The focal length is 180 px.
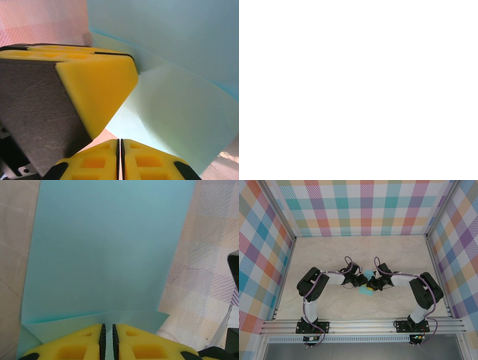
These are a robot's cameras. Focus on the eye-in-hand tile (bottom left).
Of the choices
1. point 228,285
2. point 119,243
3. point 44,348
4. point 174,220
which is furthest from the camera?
point 228,285

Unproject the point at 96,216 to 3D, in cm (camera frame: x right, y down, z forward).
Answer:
(-0.9, -2.2, 7.3)

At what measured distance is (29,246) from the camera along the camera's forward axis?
0.181 ft

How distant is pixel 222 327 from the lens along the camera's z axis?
0.54 meters

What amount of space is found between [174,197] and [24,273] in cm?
10.4

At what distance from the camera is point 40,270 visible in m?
0.06

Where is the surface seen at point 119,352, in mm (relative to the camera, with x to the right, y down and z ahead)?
(0, 29, 65)

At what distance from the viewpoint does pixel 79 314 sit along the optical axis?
81 millimetres

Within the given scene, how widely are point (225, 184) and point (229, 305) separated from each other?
0.44 m

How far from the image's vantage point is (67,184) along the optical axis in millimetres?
59

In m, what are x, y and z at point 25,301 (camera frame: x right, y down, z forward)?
(-0.031, 0.011, 0.060)

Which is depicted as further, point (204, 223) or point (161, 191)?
point (204, 223)

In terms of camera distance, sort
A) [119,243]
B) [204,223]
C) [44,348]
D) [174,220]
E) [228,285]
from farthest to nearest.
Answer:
1. [228,285]
2. [204,223]
3. [174,220]
4. [119,243]
5. [44,348]

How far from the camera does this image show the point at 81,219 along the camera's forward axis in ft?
0.22

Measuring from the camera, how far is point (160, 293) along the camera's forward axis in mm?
144

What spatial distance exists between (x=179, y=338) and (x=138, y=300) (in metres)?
0.13

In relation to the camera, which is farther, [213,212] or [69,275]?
[213,212]

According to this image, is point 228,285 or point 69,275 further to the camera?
point 228,285

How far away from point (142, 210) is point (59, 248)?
5.2 centimetres

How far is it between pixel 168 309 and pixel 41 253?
13.3cm

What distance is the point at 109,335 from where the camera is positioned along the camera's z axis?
104 millimetres

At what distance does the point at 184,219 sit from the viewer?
142 millimetres

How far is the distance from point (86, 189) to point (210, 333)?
42.5 cm
